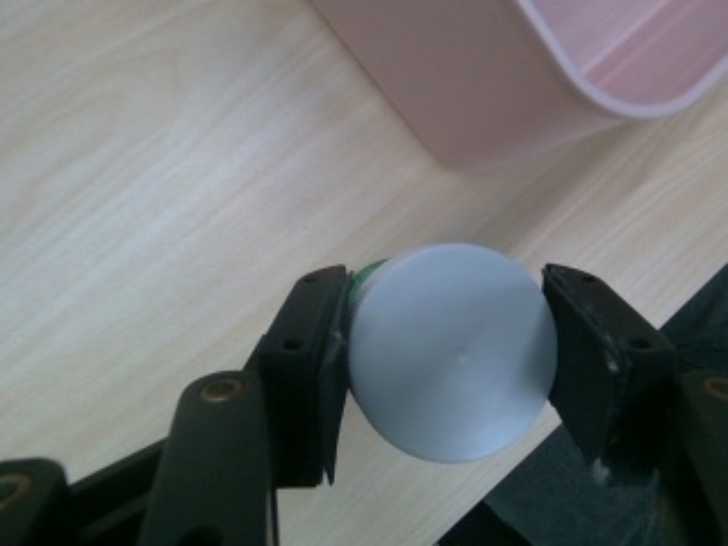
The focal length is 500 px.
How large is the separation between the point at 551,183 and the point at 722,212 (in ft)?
0.349

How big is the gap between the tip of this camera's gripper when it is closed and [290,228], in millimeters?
129

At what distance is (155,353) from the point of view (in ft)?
0.728

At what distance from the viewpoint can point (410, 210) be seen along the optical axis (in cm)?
23.5

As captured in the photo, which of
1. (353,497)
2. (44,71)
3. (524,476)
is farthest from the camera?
(524,476)

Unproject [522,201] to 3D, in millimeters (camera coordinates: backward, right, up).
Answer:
(-243, 80, 36)

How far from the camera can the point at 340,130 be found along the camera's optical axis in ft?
0.750

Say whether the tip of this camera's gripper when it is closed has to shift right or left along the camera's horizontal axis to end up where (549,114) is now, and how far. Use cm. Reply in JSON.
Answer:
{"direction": "right", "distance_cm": 3.3}

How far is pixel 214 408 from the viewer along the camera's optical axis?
6.5cm

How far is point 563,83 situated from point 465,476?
0.662ft

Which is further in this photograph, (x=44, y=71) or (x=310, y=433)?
(x=44, y=71)

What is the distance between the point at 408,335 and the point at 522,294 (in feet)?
0.065

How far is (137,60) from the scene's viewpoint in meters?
0.214

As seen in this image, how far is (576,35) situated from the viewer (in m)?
0.239

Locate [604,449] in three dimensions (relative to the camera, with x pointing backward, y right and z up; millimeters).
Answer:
(-70, 35, -26)

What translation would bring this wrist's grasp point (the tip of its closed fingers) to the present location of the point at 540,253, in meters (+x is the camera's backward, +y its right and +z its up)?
(-0.134, 0.072, 0.017)

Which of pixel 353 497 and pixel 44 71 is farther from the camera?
pixel 353 497

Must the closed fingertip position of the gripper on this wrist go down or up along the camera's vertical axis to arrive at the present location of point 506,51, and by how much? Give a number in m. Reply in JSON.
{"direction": "up", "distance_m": 0.065}

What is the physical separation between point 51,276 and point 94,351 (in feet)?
0.117

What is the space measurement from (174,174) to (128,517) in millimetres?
180

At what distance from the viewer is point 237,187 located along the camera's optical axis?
8.79 inches

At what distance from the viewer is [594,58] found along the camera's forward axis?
242 millimetres

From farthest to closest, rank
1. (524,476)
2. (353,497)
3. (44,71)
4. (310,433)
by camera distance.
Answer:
(524,476)
(353,497)
(44,71)
(310,433)

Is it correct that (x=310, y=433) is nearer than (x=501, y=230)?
Yes

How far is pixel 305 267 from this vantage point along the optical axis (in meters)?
0.229

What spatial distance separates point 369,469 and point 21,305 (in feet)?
0.552

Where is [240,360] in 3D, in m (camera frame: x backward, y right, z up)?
(-0.228, -0.056, -0.040)
